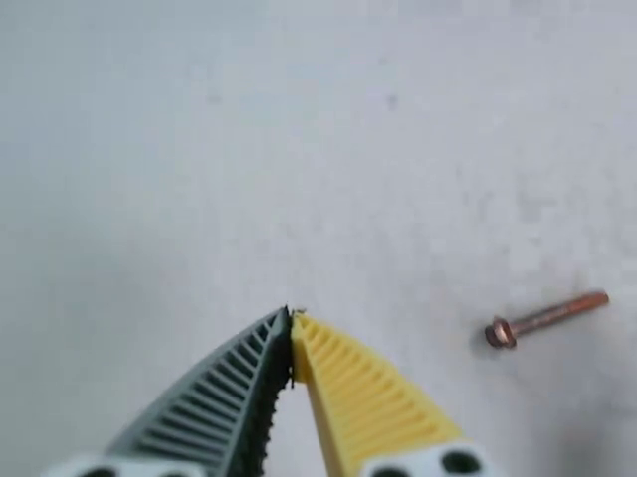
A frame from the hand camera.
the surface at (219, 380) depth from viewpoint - 9.6 cm.
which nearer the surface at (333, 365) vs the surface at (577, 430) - The surface at (333, 365).
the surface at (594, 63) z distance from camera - 33.1 cm.
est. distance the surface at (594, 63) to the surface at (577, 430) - 25.8 cm.
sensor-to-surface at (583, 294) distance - 26.8 cm.
